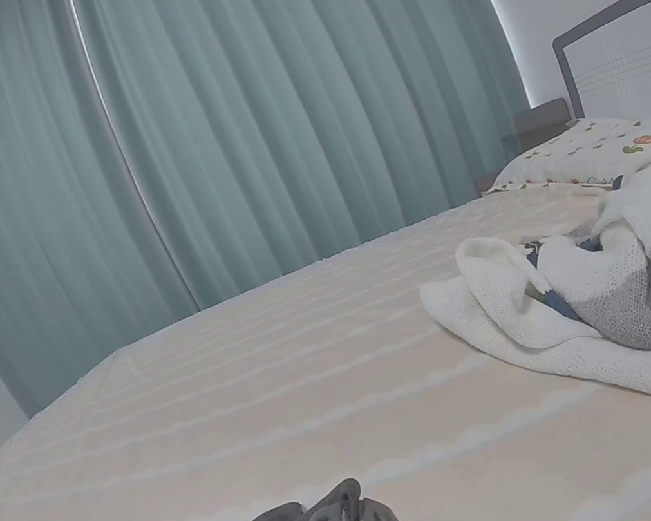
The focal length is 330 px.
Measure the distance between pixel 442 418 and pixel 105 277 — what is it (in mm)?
1692

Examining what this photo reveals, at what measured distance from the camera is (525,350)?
0.687 ft

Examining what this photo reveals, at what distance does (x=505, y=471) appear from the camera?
0.441 feet

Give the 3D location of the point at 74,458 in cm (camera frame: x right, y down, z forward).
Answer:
(-38.4, 27.1, 37.1)

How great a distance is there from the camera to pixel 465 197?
143.3 cm

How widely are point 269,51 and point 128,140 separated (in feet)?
2.275

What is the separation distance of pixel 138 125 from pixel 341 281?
4.062ft

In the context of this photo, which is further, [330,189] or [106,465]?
[330,189]

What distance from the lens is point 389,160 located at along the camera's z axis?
54.62 inches

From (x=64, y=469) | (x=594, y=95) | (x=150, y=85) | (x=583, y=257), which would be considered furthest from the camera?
(x=150, y=85)

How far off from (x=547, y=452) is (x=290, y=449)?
0.591ft

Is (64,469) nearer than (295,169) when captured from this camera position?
Yes

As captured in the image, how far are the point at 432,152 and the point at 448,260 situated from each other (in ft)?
3.356

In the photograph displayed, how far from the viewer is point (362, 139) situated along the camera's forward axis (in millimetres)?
1371

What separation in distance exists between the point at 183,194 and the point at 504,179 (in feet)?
4.031

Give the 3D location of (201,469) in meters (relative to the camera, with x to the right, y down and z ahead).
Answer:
(-0.112, 0.176, 0.244)

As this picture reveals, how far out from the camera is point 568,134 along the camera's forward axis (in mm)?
896

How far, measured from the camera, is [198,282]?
4.789ft

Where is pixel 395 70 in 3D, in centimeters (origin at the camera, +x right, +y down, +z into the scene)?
(27.9, -80.3, 133.0)

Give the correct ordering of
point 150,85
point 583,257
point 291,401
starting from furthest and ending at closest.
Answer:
1. point 150,85
2. point 291,401
3. point 583,257

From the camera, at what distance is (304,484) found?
185 mm

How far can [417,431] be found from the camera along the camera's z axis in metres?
0.192
